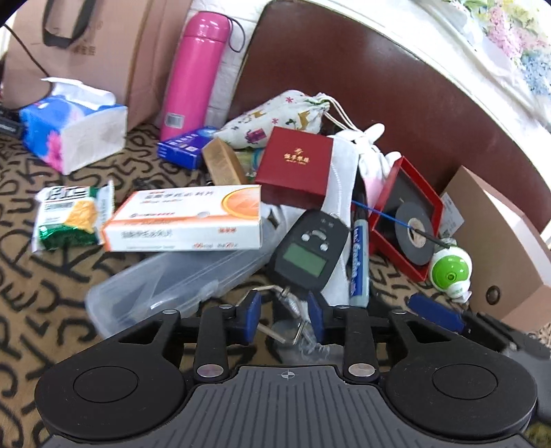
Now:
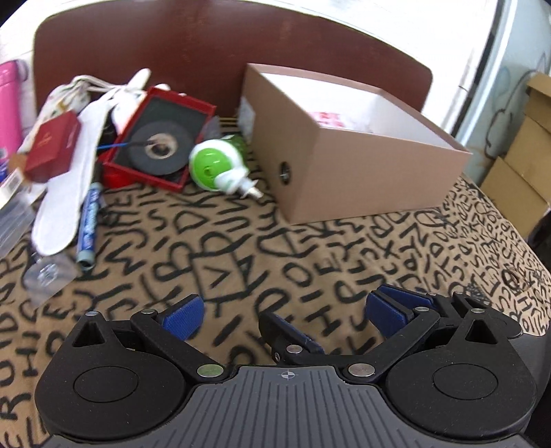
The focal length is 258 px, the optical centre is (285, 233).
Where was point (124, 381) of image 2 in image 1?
on the gripper
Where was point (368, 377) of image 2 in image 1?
on the gripper
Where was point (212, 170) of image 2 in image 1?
[455, 277]
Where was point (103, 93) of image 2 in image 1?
[340, 129]
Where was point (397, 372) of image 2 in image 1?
on the gripper
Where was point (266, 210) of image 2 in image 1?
hidden
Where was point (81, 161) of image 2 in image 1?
[337, 208]
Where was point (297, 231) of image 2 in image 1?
hidden
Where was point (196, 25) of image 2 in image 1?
[437, 107]
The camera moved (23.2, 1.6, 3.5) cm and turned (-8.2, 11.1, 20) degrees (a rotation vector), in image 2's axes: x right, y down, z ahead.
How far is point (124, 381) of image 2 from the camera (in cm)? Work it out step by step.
Match in image 1: it moves with the camera, so can't triangulate
Depth ≈ 4.9 cm
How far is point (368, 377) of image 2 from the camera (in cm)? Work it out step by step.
Match in image 1: it moves with the camera, so can't triangulate
Depth ≈ 5.7 cm
